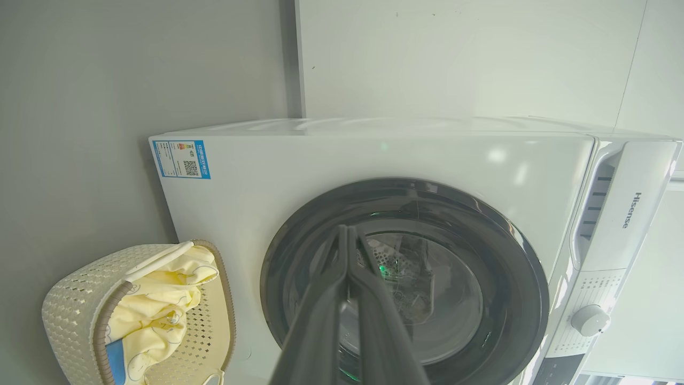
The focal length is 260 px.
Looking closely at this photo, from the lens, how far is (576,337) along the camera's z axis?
0.375 m

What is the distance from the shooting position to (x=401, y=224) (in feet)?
0.945

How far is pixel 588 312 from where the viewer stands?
333mm

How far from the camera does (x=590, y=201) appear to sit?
0.265m

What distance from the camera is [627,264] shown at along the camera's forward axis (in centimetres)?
30.3

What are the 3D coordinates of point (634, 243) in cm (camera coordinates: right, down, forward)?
(33.7, 6.7, 28.6)

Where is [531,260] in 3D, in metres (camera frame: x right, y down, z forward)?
(0.206, 0.081, 0.281)

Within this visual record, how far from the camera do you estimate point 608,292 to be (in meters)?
0.322

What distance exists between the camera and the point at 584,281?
1.059 ft

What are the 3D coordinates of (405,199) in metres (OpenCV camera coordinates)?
(0.067, 0.014, 0.275)

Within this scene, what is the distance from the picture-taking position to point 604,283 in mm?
320

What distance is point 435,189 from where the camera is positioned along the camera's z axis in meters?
0.271
